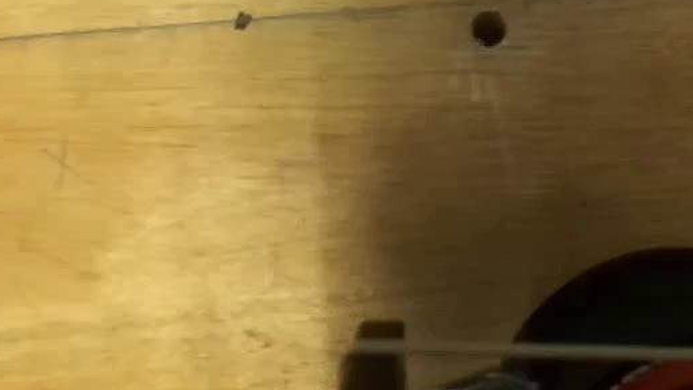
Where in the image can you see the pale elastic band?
[480,350]

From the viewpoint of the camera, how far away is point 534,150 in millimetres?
273

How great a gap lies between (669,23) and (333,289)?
0.120 meters

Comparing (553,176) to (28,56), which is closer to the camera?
(553,176)

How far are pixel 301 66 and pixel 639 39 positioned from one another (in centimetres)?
9.5

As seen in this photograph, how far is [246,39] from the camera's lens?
28.8 cm

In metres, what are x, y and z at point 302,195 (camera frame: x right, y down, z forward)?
(-0.012, 0.000, 0.286)

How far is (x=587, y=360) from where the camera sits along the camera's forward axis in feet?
0.779

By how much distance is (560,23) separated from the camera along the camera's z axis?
0.271m

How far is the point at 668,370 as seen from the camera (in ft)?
0.619

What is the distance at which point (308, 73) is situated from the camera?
0.285 m

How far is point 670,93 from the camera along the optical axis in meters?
0.266

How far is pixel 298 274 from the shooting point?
28.7cm

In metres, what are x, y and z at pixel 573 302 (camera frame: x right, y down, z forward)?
(0.062, 0.029, 0.264)

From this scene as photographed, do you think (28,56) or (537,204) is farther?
(28,56)

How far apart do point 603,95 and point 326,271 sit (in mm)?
93

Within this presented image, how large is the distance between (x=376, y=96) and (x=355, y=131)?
1.2 centimetres

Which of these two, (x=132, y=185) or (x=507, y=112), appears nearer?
(x=507, y=112)
